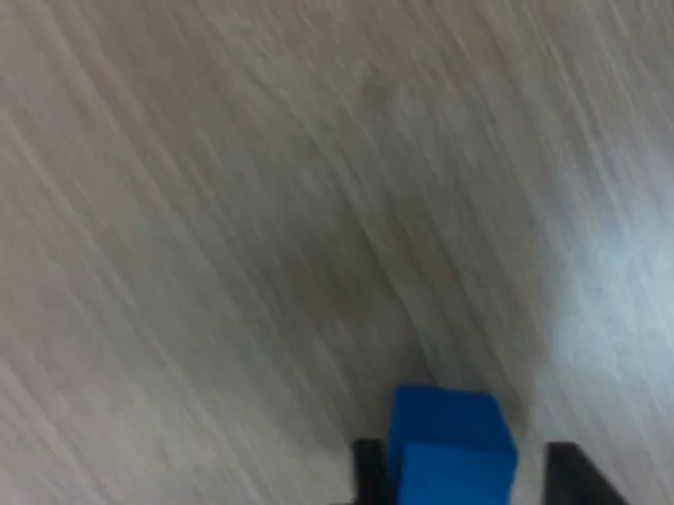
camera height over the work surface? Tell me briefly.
The camera is at 147 mm.
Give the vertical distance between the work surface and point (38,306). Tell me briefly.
Its height is 0 mm.
